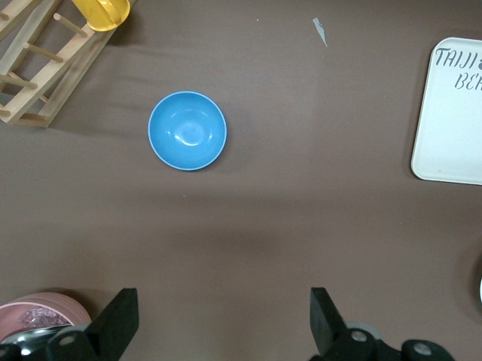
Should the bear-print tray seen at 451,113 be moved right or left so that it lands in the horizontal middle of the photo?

left

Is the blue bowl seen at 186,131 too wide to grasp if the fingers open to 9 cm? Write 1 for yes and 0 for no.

1

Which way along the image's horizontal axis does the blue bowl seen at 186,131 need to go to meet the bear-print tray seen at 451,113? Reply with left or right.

right

